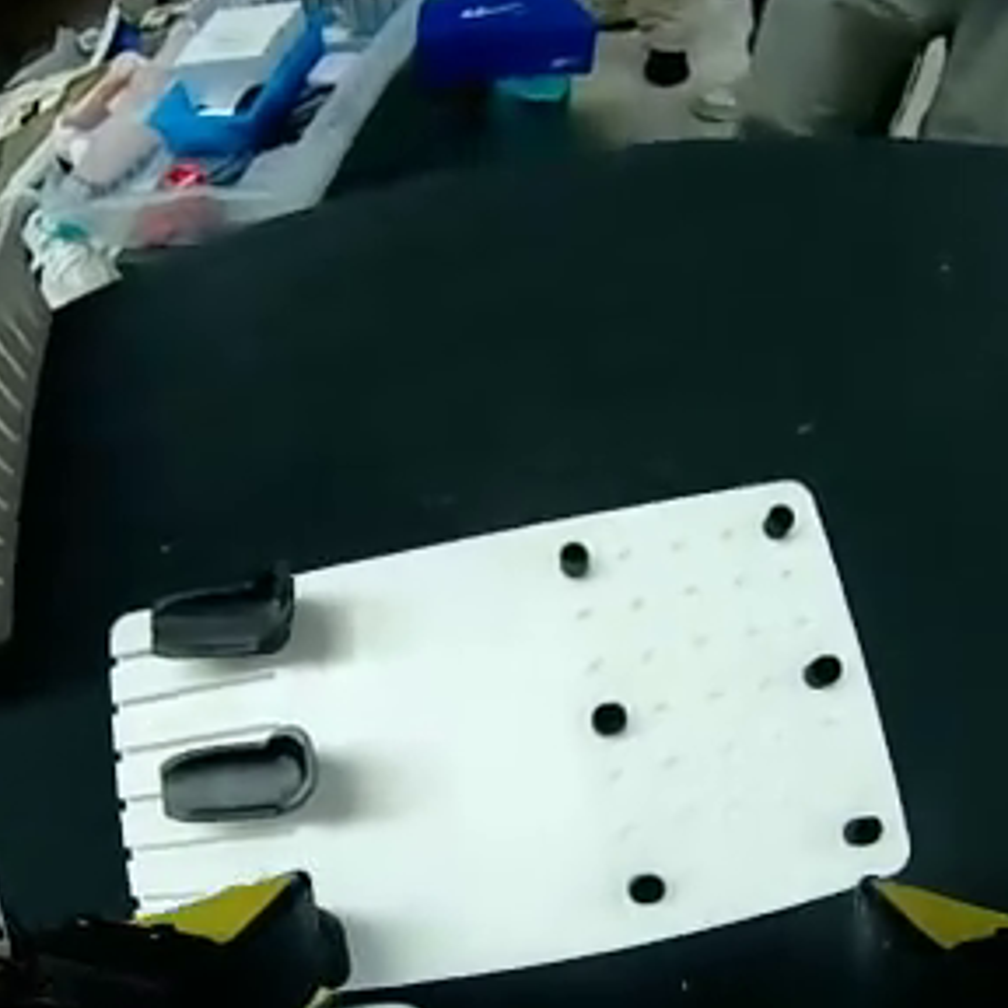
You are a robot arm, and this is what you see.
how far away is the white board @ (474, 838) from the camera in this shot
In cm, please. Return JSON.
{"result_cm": 25}
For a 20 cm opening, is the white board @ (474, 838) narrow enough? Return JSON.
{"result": true}
